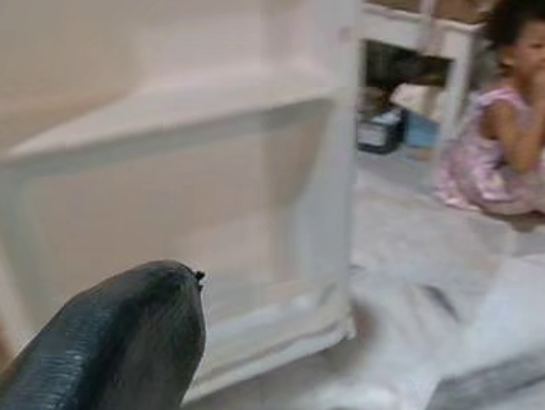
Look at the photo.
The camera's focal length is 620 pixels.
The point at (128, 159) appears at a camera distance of 58.3 centimeters.
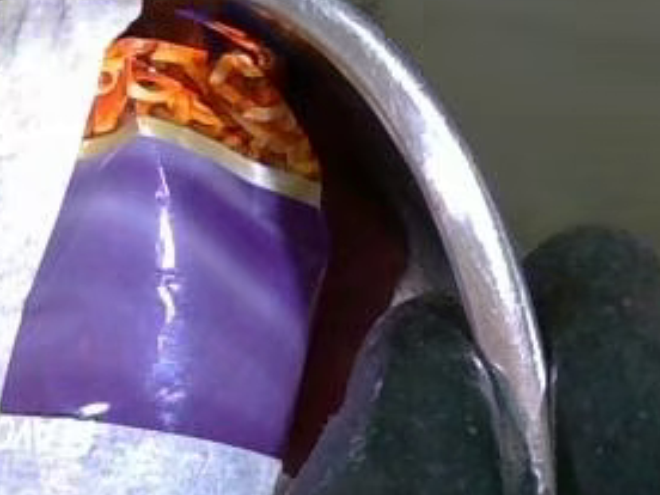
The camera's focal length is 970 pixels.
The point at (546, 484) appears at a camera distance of 6.7 centimeters.
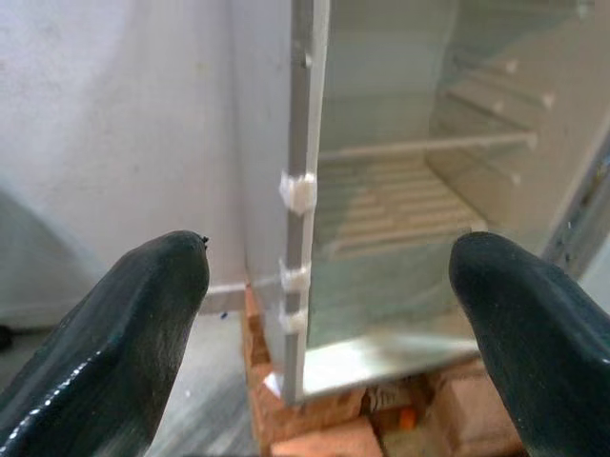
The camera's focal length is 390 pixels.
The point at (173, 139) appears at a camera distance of 76.6 centimeters.
